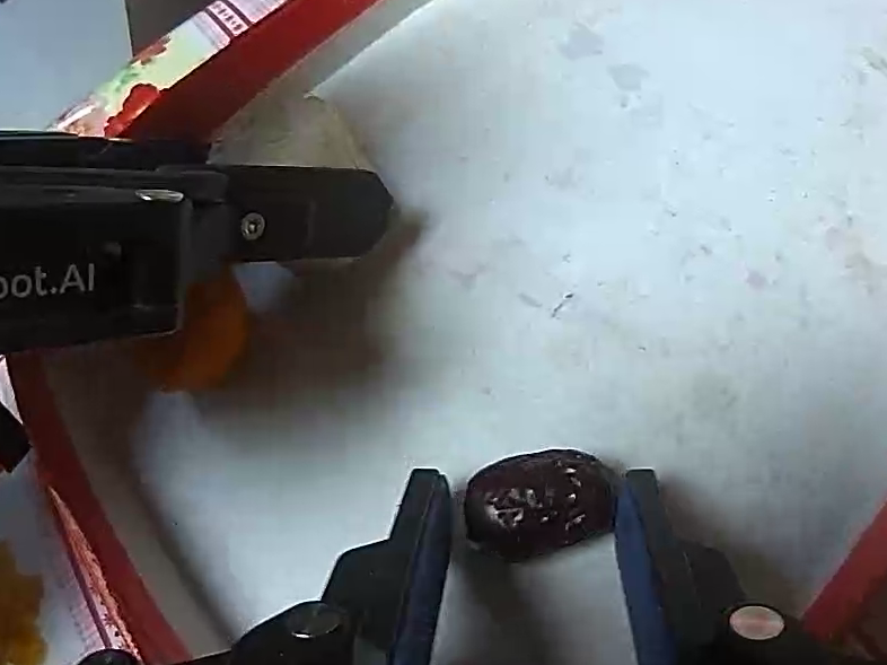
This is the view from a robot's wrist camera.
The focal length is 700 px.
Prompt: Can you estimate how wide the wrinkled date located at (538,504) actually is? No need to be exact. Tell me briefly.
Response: The wrinkled date located at (538,504): about 0.02 meters.

